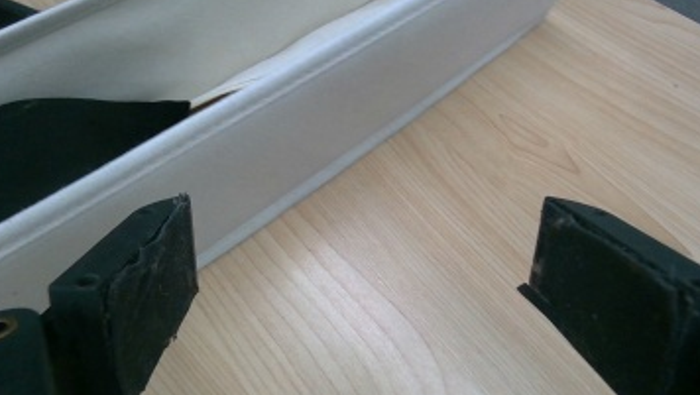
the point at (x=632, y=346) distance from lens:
8 cm
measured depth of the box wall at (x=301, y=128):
20 cm
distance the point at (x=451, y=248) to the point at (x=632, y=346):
17 cm
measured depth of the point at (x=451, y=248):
25 cm
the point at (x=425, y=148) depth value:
28 cm
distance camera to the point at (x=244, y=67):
29 cm
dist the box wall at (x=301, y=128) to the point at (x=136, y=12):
10 cm
